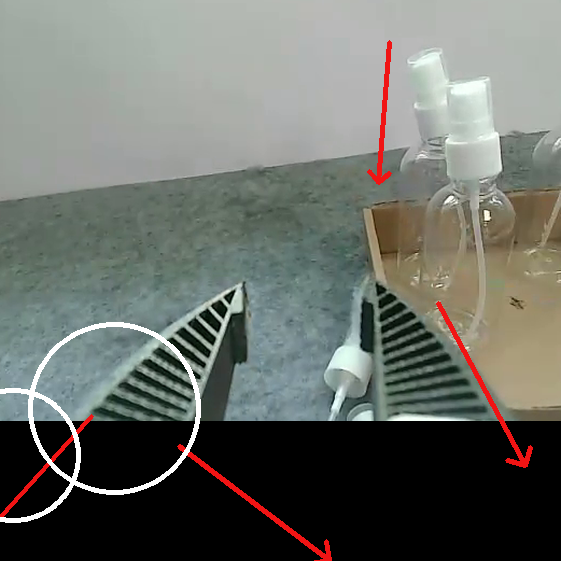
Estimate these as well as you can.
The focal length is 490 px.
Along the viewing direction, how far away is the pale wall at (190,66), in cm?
41.4
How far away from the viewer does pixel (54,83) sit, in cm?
41.9
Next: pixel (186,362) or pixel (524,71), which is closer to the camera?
pixel (186,362)
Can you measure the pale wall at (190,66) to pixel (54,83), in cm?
11.9
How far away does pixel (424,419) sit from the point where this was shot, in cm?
8.1
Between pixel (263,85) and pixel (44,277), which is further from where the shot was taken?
pixel (263,85)
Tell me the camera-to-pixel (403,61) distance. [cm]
41.9
